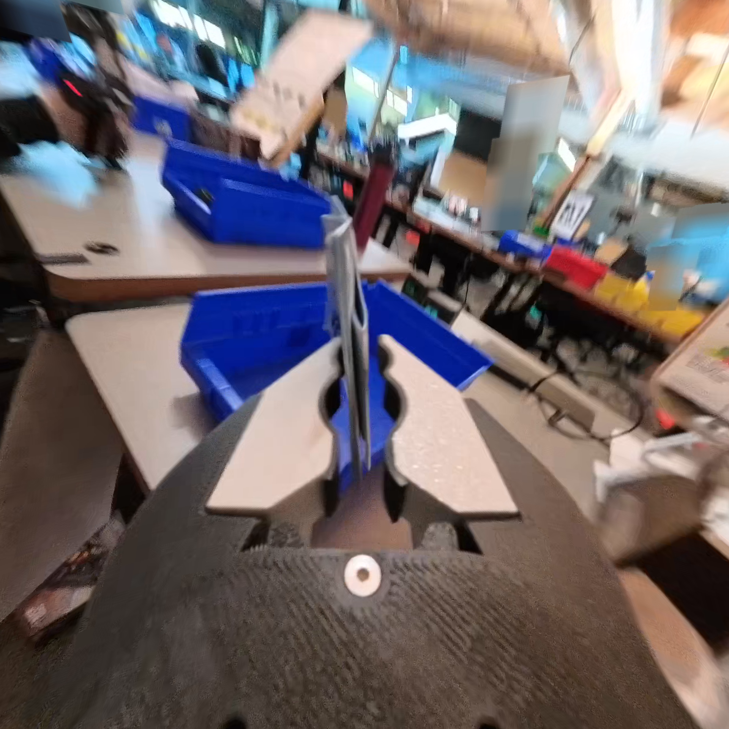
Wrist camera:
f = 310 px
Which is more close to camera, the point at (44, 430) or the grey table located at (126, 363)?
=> grey table located at (126, 363)
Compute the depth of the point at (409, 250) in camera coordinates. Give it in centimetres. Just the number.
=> 321.1
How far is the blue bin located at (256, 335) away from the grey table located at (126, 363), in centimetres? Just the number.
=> 13.1
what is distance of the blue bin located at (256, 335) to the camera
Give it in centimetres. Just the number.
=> 35.1
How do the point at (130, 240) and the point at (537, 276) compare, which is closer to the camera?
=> point at (130, 240)
